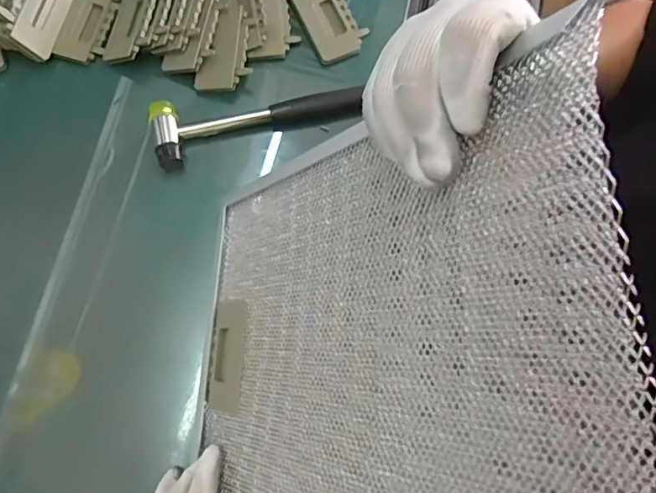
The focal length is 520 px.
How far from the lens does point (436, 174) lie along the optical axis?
0.825 feet

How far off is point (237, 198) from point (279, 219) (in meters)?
0.08

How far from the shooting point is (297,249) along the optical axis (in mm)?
369

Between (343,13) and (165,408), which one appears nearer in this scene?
(343,13)

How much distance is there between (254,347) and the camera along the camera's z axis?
0.39 metres

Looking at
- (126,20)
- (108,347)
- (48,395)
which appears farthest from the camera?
(108,347)

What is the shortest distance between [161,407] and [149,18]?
0.83 m

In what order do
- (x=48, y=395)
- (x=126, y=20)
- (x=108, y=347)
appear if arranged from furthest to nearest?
(x=108, y=347), (x=48, y=395), (x=126, y=20)

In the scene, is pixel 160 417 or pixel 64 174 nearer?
pixel 64 174

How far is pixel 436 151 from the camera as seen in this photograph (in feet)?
0.81

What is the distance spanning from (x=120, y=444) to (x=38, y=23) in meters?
0.81

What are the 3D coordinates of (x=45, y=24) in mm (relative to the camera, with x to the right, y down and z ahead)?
(-272, -213, 480)

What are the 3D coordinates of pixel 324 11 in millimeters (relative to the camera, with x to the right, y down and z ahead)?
(-5, -238, 531)

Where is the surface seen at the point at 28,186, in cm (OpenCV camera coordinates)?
(-55.0, -11.0, 91.7)

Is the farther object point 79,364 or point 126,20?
point 79,364

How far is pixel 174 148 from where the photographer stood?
0.46 m

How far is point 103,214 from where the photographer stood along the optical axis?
3.383 ft

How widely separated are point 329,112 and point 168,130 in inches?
6.01

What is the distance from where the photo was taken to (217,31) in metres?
0.50

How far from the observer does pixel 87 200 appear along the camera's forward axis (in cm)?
99.3

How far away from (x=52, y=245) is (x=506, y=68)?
95.9 centimetres

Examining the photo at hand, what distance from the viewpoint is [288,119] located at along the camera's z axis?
1.641ft

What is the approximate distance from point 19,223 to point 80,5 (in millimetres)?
567
